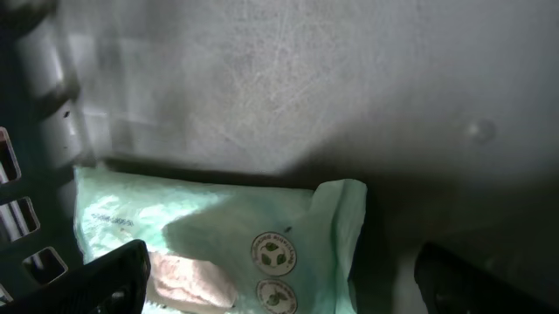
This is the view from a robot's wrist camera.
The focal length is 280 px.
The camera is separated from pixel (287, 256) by 0.085 m.
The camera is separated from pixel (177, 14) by 0.096 m.
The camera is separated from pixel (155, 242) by 0.104 m.
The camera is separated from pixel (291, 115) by 0.093 m.
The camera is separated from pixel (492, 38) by 0.068 m.
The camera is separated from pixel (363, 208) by 0.085 m.
